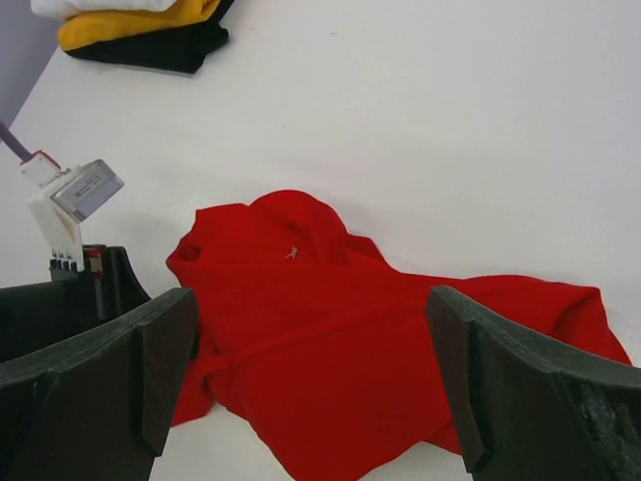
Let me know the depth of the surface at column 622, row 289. 26.5cm
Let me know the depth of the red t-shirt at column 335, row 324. 29.8cm
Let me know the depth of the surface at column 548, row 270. 28.5cm
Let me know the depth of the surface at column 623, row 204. 28.0cm
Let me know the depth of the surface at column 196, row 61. 47.7cm
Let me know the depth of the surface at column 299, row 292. 30.5cm
